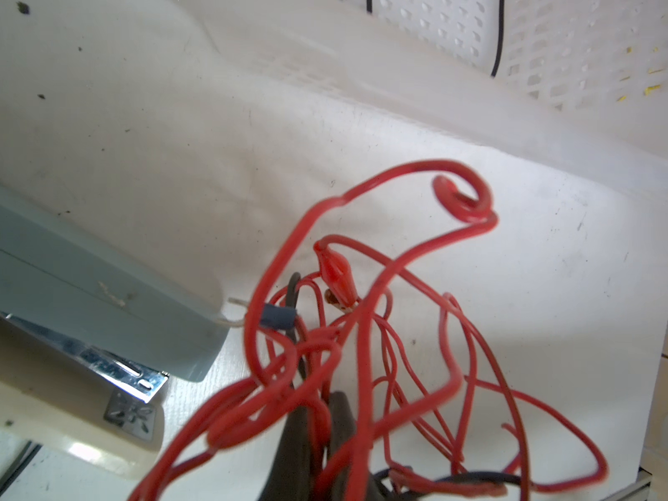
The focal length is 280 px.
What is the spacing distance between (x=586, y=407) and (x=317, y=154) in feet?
1.434

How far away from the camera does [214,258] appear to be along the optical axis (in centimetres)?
14.9

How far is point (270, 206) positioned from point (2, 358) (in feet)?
0.396

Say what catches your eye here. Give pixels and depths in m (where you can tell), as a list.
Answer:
- red clip (334, 271)
- grey stapler (93, 282): 0.101 m

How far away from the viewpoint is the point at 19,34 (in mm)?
107

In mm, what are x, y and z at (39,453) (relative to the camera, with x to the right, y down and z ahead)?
(-138, 89, 124)

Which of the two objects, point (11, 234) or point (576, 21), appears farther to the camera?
point (576, 21)

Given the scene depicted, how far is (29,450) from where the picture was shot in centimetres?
12.1

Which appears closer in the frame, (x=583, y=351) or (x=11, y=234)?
(x=11, y=234)

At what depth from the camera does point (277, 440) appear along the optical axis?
0.582 feet

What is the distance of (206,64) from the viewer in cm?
13.8

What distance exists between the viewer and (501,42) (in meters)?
0.209

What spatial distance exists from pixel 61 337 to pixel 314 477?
10.8cm

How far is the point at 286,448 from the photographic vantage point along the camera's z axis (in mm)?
69

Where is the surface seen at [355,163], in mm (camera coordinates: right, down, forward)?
(13, -52, 181)

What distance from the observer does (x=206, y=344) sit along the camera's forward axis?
0.121 m

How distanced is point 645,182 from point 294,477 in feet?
0.584

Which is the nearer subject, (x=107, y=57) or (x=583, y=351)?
(x=107, y=57)
